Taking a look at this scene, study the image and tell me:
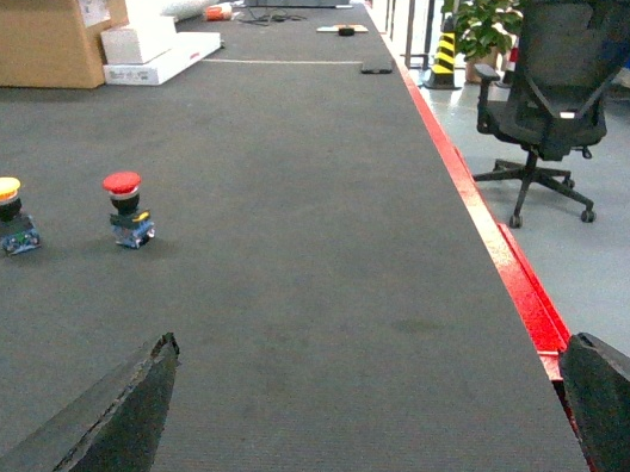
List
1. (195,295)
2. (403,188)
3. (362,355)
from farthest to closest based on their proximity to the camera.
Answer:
(403,188) > (195,295) > (362,355)

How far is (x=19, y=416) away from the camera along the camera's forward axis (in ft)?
1.149

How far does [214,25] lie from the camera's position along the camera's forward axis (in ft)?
7.003

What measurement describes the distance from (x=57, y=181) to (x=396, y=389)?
58.9cm

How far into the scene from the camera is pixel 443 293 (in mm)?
475

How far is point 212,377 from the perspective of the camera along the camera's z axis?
0.381m

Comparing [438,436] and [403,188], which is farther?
[403,188]

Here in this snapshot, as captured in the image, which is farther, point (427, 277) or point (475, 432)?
point (427, 277)

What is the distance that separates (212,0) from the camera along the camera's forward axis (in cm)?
247.7

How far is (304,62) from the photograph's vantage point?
1.456 m

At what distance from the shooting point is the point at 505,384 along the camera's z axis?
374 mm

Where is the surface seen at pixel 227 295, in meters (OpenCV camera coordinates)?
(-0.086, 0.058, 0.472)

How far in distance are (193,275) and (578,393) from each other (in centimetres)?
44.1

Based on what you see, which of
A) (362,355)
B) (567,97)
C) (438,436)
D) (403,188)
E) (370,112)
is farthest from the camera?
(567,97)

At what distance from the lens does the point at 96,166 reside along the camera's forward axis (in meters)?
0.762

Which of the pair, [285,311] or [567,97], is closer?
[285,311]

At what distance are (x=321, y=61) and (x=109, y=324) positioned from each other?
1207mm

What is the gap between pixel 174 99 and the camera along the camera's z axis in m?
1.086

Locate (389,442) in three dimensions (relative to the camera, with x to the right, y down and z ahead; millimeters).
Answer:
(52, 144, 331)

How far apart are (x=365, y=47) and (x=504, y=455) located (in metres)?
1.589

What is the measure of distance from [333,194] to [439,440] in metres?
0.401

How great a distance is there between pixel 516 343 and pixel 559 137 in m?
1.898

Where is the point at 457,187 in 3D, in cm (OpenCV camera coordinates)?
(20.8, -7.1, 69.9)
